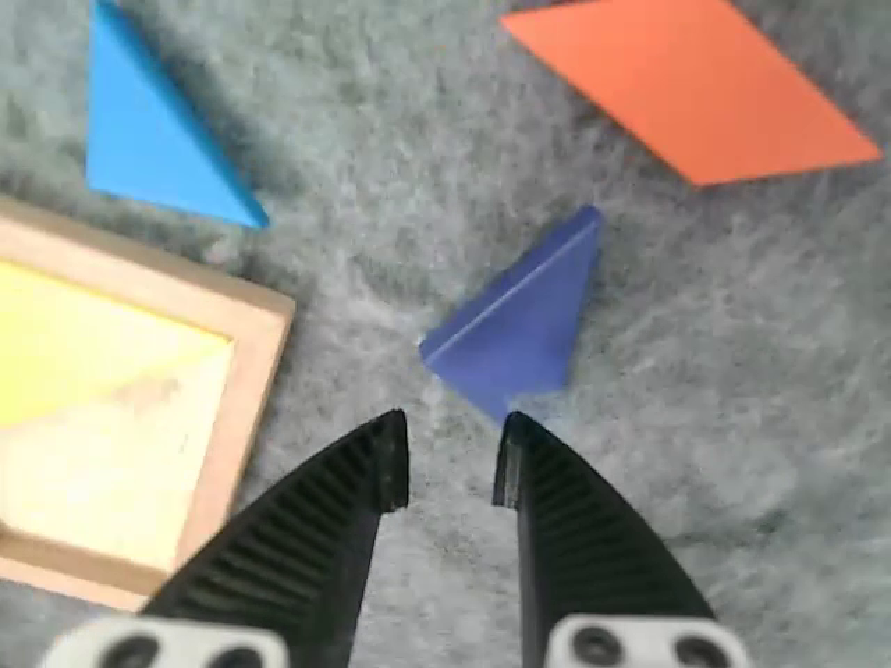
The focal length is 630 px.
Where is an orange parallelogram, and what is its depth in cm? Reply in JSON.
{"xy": [685, 73], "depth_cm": 11.3}
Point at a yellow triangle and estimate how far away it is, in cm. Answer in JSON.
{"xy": [75, 344], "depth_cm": 14.4}
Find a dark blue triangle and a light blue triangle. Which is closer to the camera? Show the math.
Dark blue triangle: pixel (506, 347), depth ≈ 14.5 cm
Light blue triangle: pixel (153, 153), depth ≈ 11.9 cm
Compare the depths: 11.9 < 14.5
Answer: light blue triangle
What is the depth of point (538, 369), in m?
0.15
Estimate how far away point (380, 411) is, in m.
0.16
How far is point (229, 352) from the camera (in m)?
0.15
